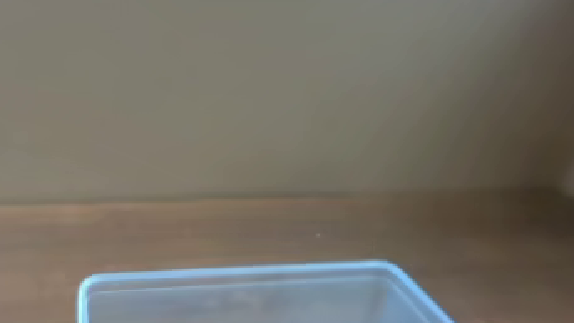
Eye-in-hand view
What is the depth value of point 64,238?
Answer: about 62 centimetres
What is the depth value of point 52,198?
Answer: about 68 centimetres
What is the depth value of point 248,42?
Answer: about 70 centimetres
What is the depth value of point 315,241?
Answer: about 75 centimetres
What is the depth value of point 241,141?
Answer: about 77 centimetres
